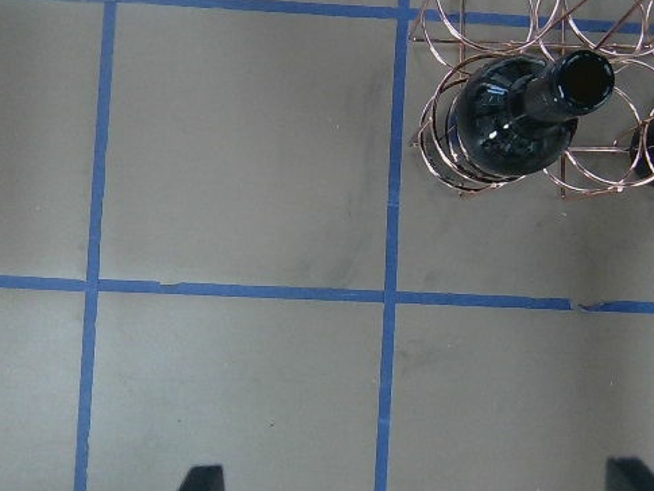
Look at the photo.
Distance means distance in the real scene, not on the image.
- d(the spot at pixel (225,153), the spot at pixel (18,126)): 7in.
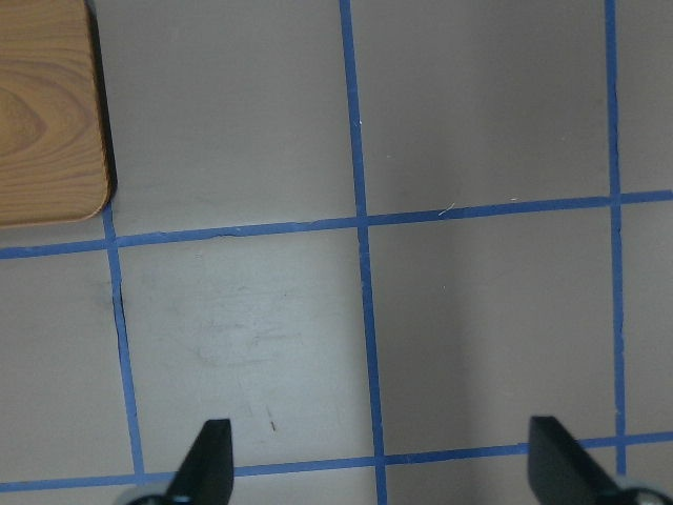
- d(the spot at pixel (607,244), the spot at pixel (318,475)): 14in.
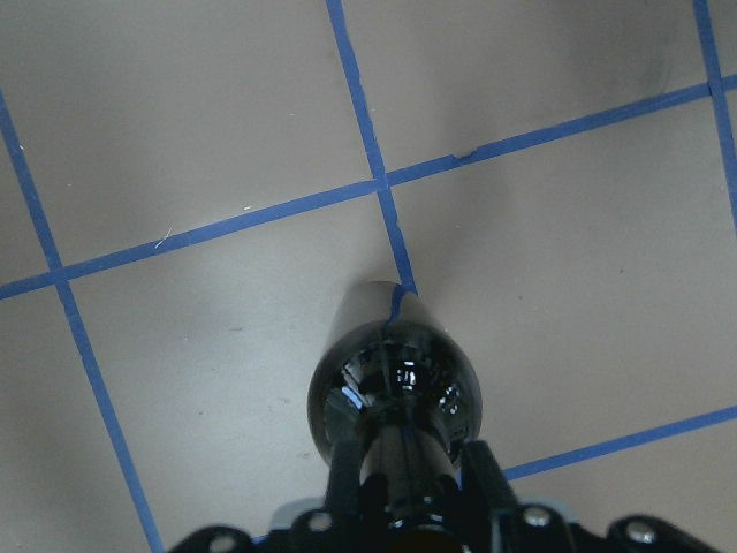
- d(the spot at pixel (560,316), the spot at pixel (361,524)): 12in.
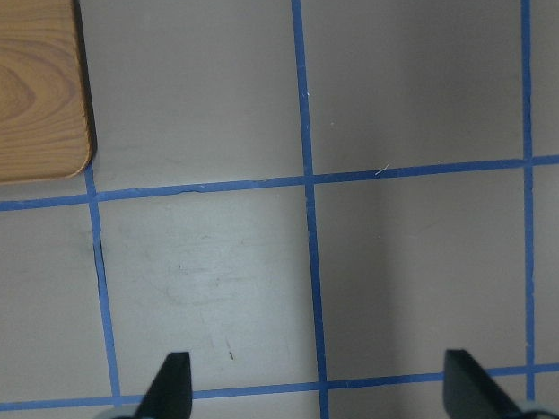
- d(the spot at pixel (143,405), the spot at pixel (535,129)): 19in.
